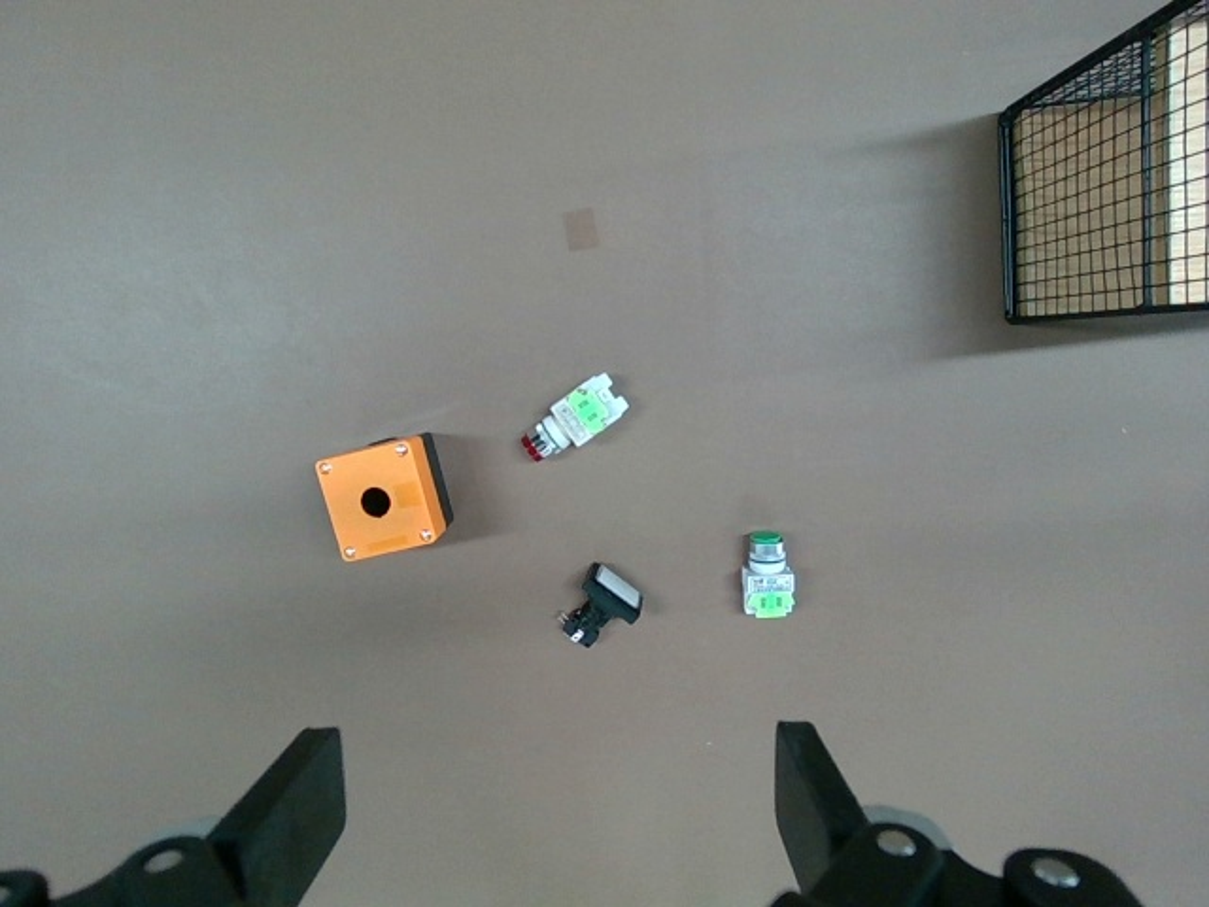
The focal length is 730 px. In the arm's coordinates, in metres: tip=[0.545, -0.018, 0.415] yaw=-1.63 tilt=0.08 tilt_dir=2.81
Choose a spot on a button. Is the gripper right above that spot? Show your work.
Button: at (571, 422)
Going straight down, the gripper lands at: (608, 452)
Error right in the image: about -0.027 m
Error up in the image: about 0.027 m
Image right, in the arm's axes = (cos(yaw), sin(yaw)) = (cos(-1.63), sin(-1.63)) = (-0.059, -0.998)
Image up, in the arm's axes = (-sin(yaw), cos(yaw)) = (0.998, -0.059)
Move = error right * image right + error up * image up = -0.027 * (-0.059, -0.998) + 0.027 * (0.998, -0.059) = (0.029, 0.025) m
New position = tip + move = (0.545, -0.018) + (0.029, 0.025) = (0.574, 0.007) m
Length of the move = sqrt(0.029^2 + 0.025^2) = 0.038 m
Lined up (within 0.02 m)? 0.038 >= 0.02, so no
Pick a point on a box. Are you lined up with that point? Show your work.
Box: at (382, 496)
Going straight down, the gripper lands at: (608, 452)
Error right in the image: about -0.162 m
Error up in the image: about -0.020 m
Image right, in the arm's axes = (cos(yaw), sin(yaw)) = (cos(-1.63), sin(-1.63)) = (-0.059, -0.998)
Image up, in the arm's axes = (-sin(yaw), cos(yaw)) = (0.998, -0.059)
Move = error right * image right + error up * image up = -0.162 * (-0.059, -0.998) + (-0.020) * (0.998, -0.059) = (-0.010, 0.163) m
New position = tip + move = (0.545, -0.018) + (-0.010, 0.163) = (0.535, 0.145) m
Length of the move = sqrt((-0.010)^2 + 0.163^2) = 0.163 m
Lined up (within 0.02 m)? 0.163 >= 0.02, so no
